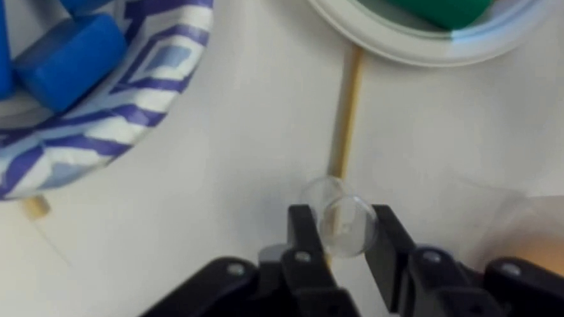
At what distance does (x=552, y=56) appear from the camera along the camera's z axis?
0.783ft

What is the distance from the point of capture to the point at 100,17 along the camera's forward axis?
0.482ft

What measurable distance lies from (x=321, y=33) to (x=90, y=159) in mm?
116

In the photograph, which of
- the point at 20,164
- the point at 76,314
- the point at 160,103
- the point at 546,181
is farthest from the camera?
the point at 546,181

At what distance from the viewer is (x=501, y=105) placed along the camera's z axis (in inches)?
9.15

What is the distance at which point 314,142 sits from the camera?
0.207 meters

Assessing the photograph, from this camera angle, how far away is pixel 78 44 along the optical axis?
142 millimetres

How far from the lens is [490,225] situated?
235mm

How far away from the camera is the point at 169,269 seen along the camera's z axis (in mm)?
192

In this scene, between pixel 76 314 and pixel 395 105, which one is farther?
pixel 395 105

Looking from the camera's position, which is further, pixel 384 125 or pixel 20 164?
pixel 384 125

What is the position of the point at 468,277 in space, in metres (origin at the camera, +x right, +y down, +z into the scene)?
(0.049, 0.032, 0.125)

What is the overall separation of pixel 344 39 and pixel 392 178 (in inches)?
2.62

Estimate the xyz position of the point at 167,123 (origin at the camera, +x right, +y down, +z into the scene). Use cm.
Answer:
(-4.7, -1.4, 18.9)

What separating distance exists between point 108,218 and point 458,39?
164mm

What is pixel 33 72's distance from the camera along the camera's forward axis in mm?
136

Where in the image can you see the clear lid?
(349, 223)

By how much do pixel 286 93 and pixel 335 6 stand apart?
3.9 centimetres
